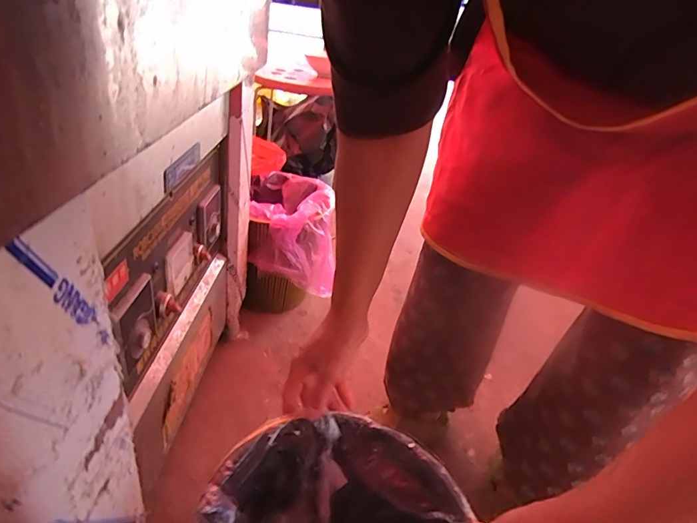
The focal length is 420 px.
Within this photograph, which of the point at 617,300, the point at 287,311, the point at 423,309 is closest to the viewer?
the point at 617,300

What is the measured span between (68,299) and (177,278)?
258 millimetres

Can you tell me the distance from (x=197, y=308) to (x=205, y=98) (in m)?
0.321

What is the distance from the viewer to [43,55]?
171 mm

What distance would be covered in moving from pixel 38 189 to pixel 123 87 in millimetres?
88

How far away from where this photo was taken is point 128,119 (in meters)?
0.252

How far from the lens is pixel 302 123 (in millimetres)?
1582

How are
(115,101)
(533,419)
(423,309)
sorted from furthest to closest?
1. (423,309)
2. (533,419)
3. (115,101)

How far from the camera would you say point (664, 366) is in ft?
1.381

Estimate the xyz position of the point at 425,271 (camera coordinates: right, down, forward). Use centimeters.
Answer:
(10.6, 1.5, 60.8)

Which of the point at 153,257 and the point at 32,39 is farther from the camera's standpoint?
the point at 153,257

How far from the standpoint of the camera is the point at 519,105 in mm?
444

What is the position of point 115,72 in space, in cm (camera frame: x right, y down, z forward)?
(-13.2, -10.7, 22.8)

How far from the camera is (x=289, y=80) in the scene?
1.192 m

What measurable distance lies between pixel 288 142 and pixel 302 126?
8.1 centimetres

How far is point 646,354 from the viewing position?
42.7 cm

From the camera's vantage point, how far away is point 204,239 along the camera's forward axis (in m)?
0.594

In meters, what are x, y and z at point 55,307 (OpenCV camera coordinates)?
(-0.174, 0.027, 0.234)

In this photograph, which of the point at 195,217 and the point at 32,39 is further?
the point at 195,217

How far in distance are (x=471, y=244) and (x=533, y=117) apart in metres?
0.144

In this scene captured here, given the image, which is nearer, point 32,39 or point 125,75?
point 32,39

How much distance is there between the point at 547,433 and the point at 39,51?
59.0cm

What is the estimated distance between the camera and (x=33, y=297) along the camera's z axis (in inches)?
8.42
